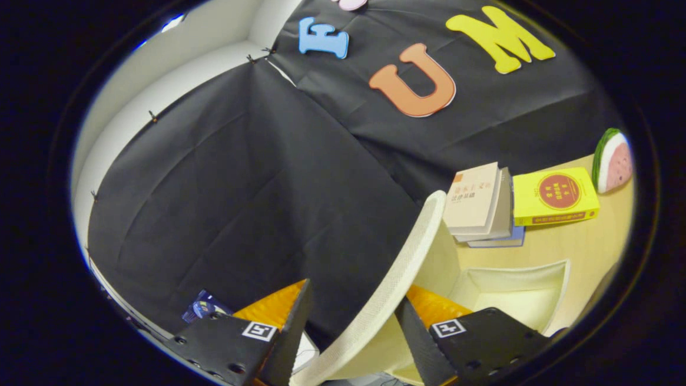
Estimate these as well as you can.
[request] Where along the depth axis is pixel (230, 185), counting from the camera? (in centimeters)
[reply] That's 82.7 cm.
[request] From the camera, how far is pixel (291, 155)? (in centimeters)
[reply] The depth is 96.2 cm.
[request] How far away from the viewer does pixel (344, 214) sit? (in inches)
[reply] That's 37.6 in.
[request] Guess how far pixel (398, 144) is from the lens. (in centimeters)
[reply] Pixel (398, 144) sits about 87.9 cm away.
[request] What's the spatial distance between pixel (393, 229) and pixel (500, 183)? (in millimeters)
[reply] My estimate is 640 mm.
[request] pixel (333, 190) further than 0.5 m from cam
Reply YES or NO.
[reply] YES
